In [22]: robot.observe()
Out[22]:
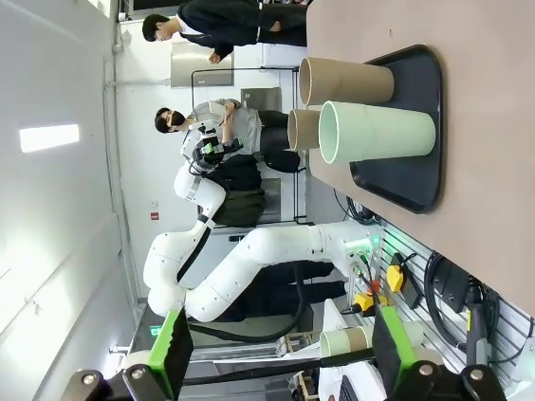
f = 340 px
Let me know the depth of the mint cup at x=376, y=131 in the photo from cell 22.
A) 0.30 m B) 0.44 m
B) 0.44 m

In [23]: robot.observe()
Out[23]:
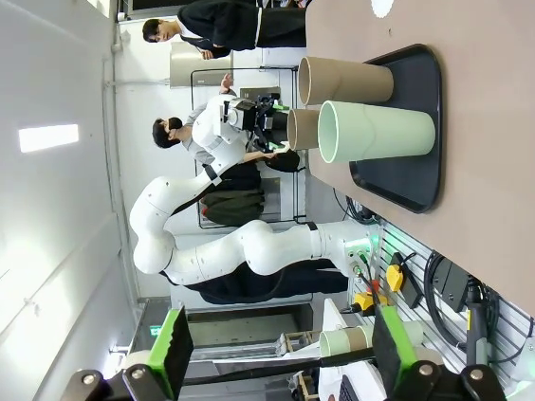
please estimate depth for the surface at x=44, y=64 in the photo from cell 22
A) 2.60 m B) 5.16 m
A) 2.60 m

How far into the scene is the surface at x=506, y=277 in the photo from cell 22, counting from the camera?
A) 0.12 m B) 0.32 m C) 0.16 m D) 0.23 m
B) 0.32 m

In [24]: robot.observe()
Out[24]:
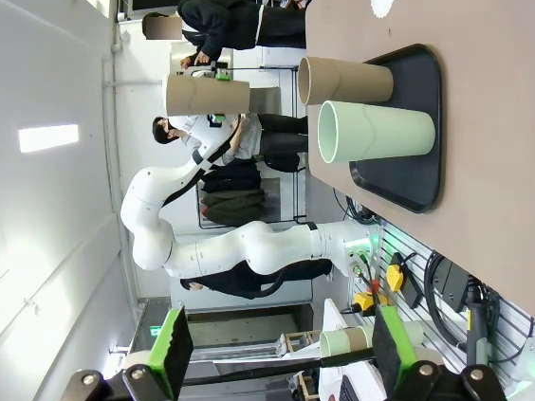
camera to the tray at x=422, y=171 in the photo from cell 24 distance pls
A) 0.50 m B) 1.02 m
A) 0.50 m

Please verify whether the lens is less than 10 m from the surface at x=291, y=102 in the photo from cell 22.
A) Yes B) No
A) Yes

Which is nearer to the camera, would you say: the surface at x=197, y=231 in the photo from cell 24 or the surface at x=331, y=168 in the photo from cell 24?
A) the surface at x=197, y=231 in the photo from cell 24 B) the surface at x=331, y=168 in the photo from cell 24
B) the surface at x=331, y=168 in the photo from cell 24

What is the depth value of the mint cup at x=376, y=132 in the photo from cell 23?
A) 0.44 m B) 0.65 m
A) 0.44 m

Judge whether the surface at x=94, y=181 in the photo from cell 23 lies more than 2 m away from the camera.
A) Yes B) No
A) Yes

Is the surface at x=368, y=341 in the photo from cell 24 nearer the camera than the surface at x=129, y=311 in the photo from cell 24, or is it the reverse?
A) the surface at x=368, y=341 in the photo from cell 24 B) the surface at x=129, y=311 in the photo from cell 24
A) the surface at x=368, y=341 in the photo from cell 24

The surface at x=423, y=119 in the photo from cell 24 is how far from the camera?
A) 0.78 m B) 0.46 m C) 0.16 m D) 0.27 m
B) 0.46 m

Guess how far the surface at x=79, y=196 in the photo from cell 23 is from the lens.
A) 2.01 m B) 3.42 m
B) 3.42 m

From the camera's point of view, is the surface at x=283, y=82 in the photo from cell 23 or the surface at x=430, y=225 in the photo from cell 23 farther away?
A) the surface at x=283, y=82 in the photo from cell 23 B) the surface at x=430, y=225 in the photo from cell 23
A) the surface at x=283, y=82 in the photo from cell 23

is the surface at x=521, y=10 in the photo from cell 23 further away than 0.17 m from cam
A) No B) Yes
B) Yes

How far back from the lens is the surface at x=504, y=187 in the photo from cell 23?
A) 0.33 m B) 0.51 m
A) 0.33 m

